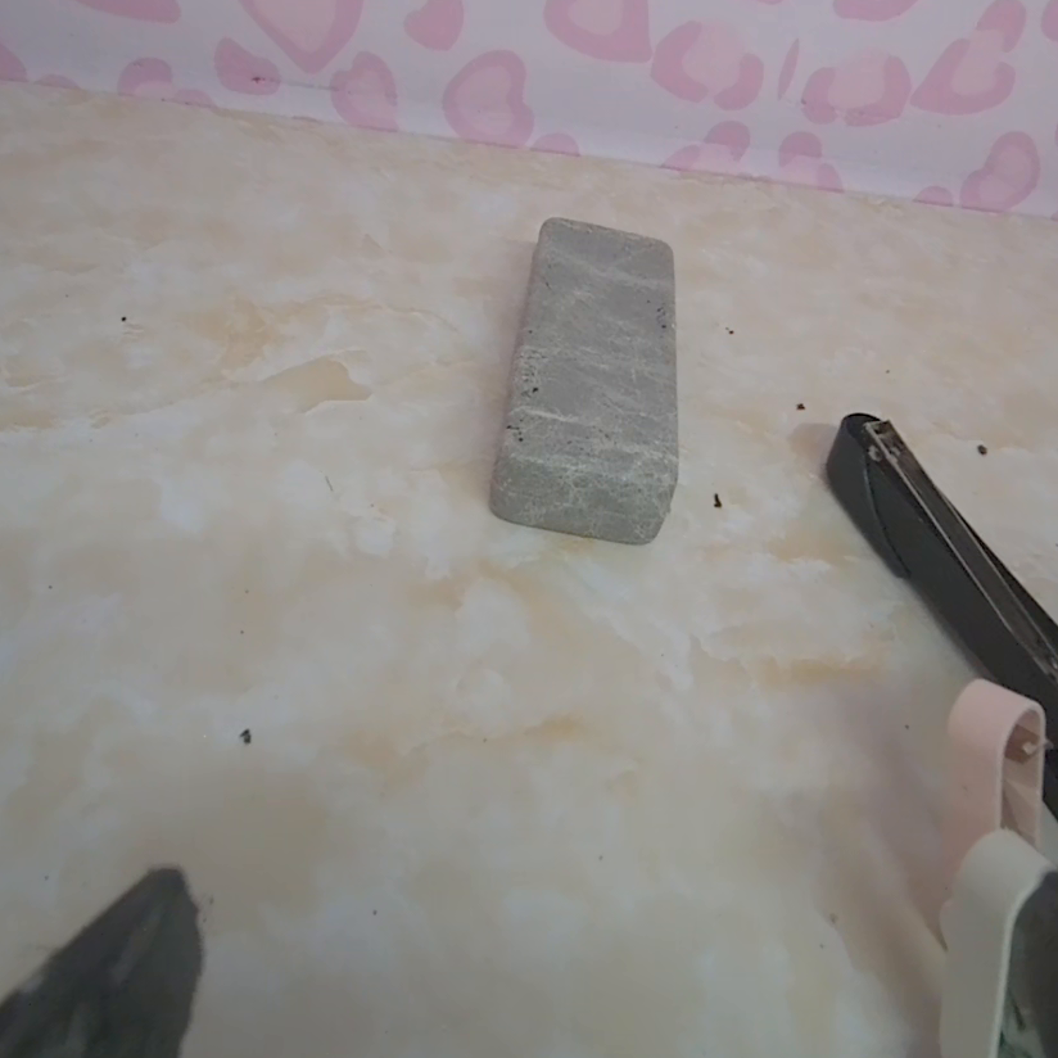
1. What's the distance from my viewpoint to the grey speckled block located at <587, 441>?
31.2 centimeters or so.
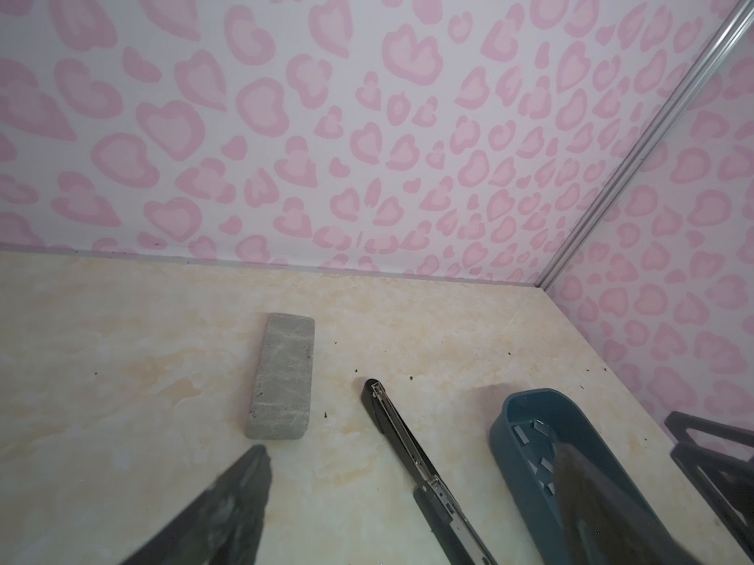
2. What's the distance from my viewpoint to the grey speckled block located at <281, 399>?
37.1 centimeters or so.
